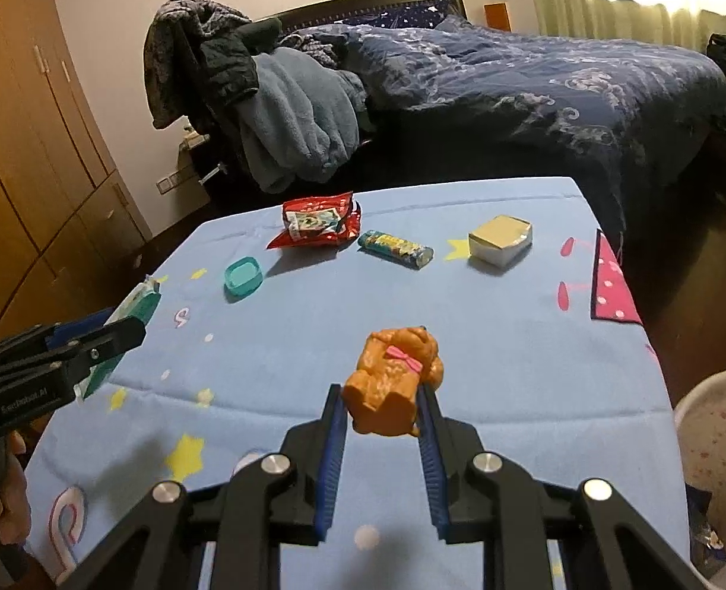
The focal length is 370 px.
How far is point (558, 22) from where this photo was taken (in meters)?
2.22

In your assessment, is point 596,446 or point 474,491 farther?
point 596,446

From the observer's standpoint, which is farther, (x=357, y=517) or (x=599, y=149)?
(x=599, y=149)

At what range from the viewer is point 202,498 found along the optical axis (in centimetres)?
7.0

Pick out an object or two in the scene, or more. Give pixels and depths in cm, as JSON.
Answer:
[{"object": "orange bear toy", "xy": [391, 383], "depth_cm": 11.4}]

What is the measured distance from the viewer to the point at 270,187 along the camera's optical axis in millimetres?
838

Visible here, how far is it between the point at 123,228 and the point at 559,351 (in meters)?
1.67

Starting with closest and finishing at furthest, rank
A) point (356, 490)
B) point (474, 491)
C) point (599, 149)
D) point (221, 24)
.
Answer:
point (474, 491), point (356, 490), point (599, 149), point (221, 24)

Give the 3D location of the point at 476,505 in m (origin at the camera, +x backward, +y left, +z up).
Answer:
(-0.066, -0.024, -0.045)

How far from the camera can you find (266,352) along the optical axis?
0.928 ft

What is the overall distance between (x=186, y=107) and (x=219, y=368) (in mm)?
979

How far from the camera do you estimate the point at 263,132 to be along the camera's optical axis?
29.10 inches

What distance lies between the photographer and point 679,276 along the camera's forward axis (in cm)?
78.0

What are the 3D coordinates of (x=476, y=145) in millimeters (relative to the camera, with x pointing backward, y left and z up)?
(-673, -226, 305)

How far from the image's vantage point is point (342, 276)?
0.34 meters

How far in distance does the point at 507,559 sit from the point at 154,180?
2.39 meters

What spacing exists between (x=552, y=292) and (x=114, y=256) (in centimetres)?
130.5

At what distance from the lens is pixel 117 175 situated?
1.65m
